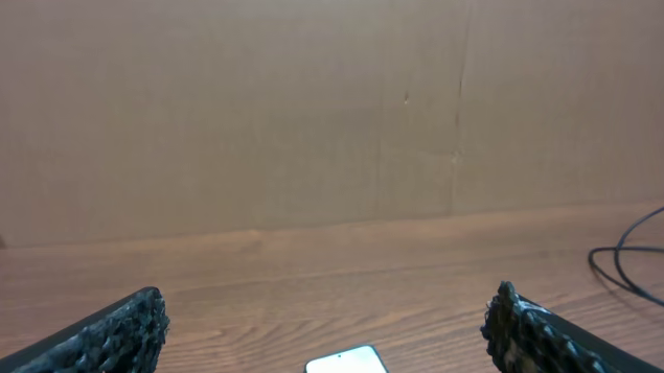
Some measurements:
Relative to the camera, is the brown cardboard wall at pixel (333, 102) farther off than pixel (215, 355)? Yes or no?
yes

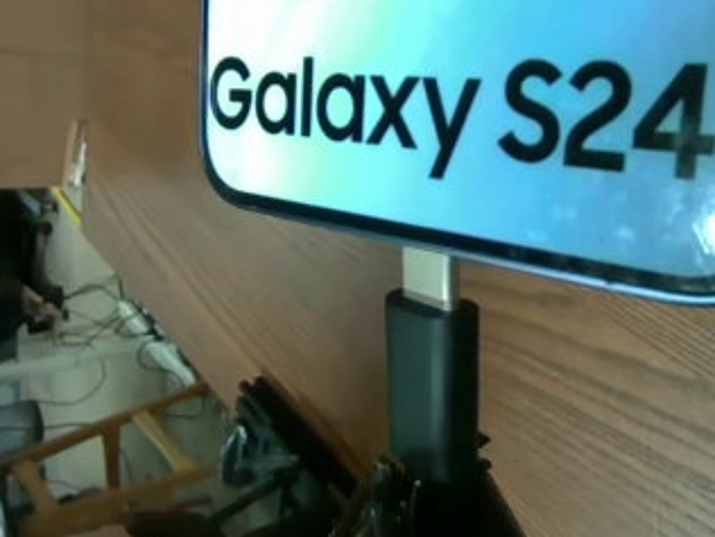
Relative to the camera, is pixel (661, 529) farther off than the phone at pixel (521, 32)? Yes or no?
yes

